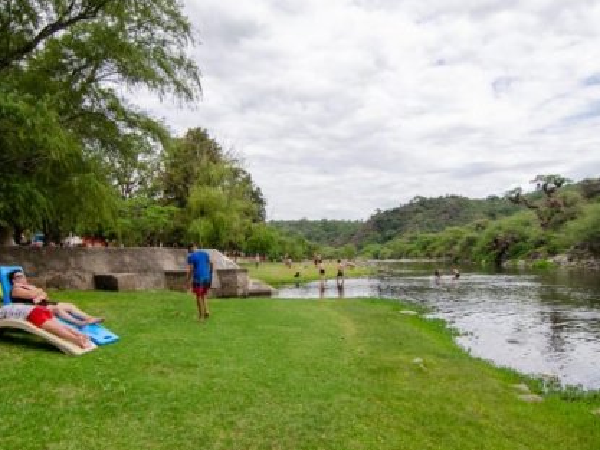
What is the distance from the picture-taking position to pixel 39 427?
4.81 m

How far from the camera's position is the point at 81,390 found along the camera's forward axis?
592 cm

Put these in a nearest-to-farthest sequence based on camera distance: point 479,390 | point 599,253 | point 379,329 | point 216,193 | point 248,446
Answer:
point 248,446 → point 479,390 → point 379,329 → point 216,193 → point 599,253

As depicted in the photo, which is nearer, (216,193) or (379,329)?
(379,329)

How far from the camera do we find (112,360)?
7331mm

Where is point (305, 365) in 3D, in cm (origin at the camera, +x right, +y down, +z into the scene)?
(8, 223, 817)

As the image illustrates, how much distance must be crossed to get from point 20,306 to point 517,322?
17.9 m

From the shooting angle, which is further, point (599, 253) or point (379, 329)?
point (599, 253)

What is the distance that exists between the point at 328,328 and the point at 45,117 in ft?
25.7

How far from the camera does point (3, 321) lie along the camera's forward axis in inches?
303

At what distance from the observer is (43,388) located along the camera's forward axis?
5.85 m

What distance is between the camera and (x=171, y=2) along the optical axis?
47.2 feet

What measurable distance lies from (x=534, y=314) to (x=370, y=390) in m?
17.9

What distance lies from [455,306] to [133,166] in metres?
16.9

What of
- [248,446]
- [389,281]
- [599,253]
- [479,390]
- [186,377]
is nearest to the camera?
[248,446]

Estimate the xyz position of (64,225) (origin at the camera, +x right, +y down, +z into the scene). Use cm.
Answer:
(-774, 0, 1674)

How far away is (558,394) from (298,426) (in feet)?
19.5

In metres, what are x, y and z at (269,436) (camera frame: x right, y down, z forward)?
(-0.31, 2.14, 5.21)

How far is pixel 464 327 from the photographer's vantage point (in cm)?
1873

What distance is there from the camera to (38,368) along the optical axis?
655 cm

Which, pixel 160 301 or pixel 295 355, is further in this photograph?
pixel 160 301

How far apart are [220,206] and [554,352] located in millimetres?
26391

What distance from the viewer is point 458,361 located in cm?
1073
